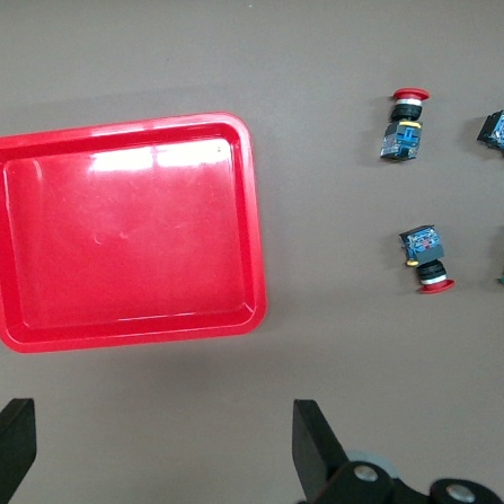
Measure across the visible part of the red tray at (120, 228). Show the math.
True size ≈ 26.4 cm
Edge pixels: (109, 125), (132, 342)
Size in the image = √((132 − 109)² + (342 − 125)²) = 218 px
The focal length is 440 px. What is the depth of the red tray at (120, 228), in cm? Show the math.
Distance from the camera = focal length × true size / size in the image = 440 × 26.4 / 218 = 53.3 cm
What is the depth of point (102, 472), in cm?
58.2
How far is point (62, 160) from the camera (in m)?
0.544
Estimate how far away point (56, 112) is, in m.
0.541
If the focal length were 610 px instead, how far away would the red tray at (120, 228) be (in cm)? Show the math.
Distance from the camera = focal length × true size / size in the image = 610 × 26.4 / 218 = 73.9 cm
